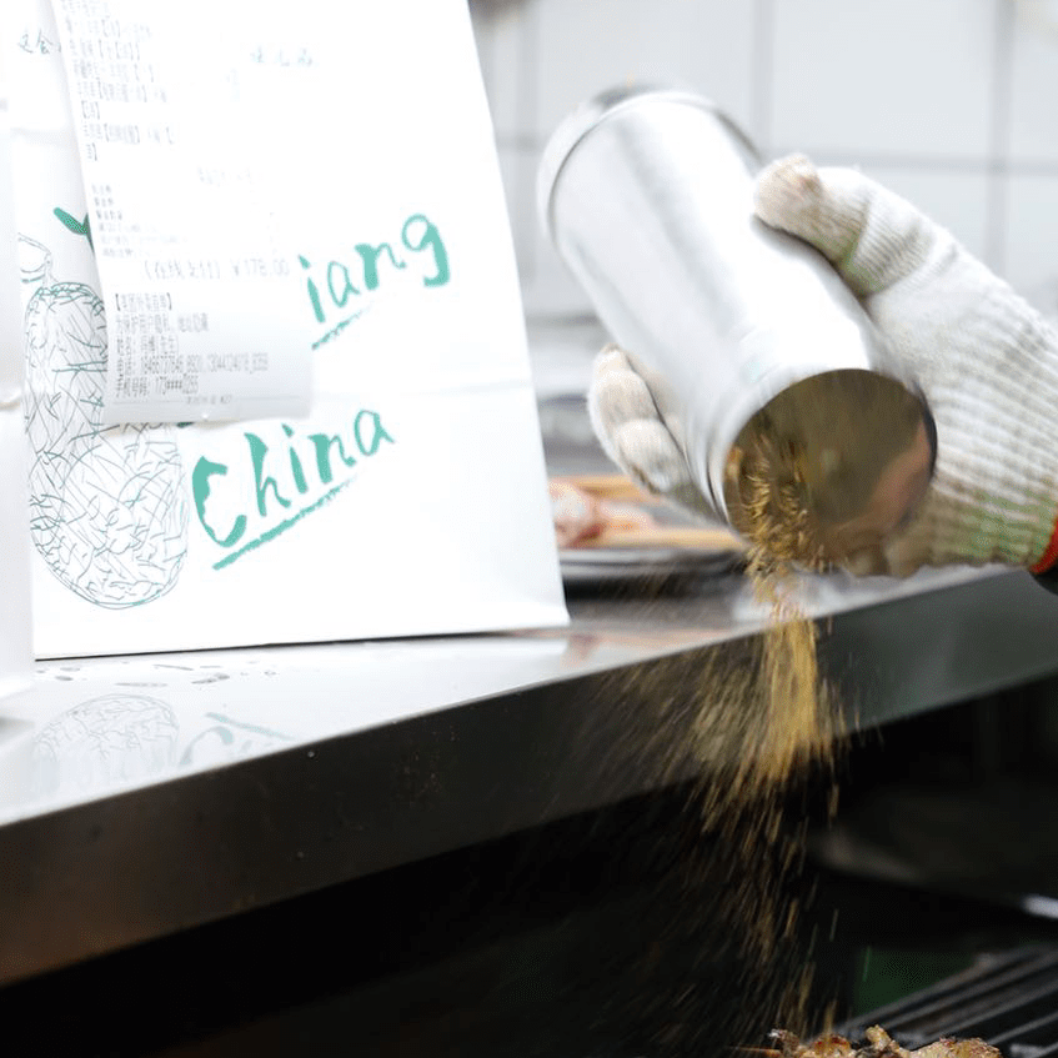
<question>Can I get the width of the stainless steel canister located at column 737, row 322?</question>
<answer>The stainless steel canister located at column 737, row 322: about 0.06 metres.</answer>
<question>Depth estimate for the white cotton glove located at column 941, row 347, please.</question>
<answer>1.24 metres, roughly.</answer>
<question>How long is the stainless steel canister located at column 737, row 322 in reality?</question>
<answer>0.15 metres, roughly.</answer>
